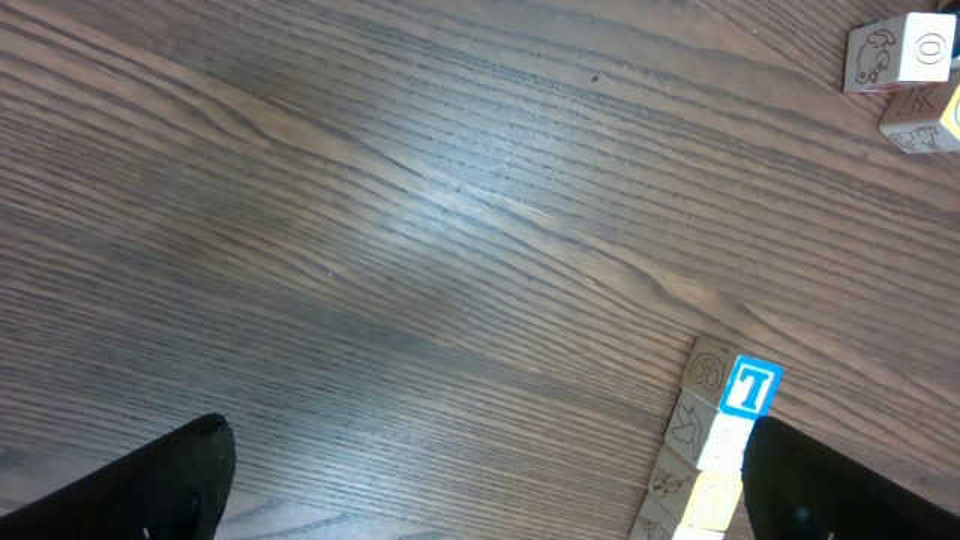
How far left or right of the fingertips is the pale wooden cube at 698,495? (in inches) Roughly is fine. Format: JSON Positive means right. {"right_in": 4}
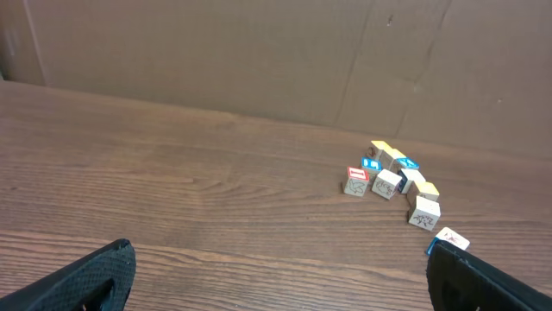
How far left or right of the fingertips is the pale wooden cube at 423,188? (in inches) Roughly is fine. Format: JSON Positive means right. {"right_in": 8}
